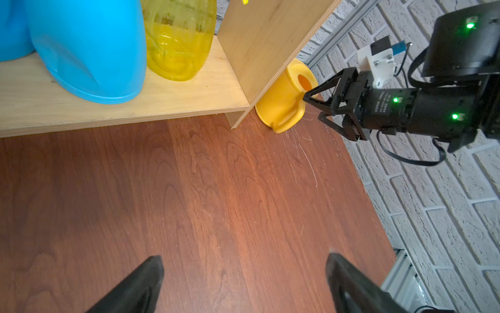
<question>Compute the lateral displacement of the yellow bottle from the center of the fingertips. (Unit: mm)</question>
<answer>71 mm left</answer>
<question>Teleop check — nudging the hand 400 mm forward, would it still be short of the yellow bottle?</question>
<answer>No</answer>
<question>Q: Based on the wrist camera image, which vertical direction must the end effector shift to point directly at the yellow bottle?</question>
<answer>Up</answer>
